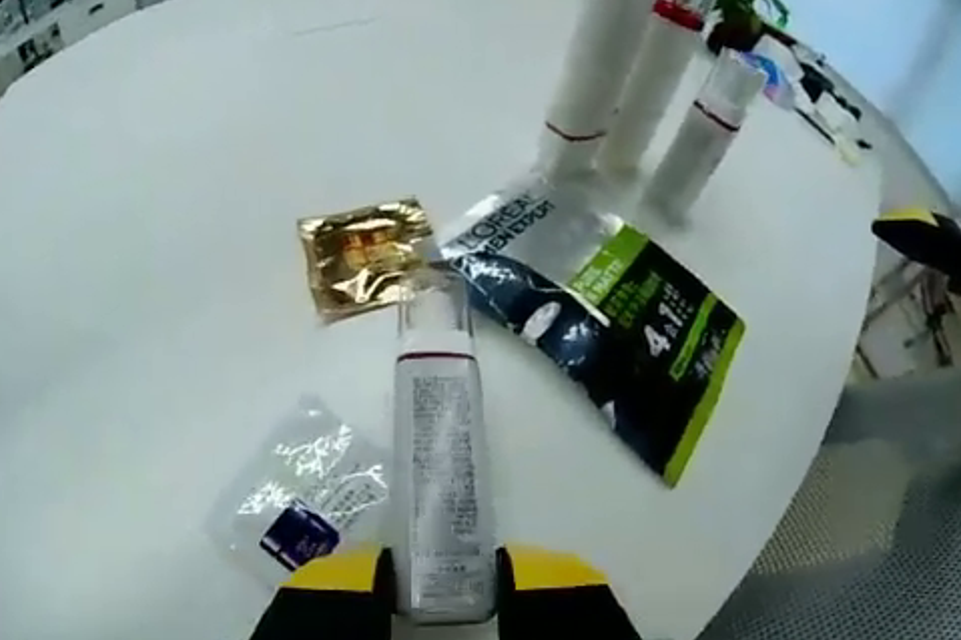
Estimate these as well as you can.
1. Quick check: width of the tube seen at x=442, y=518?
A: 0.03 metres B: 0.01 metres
A
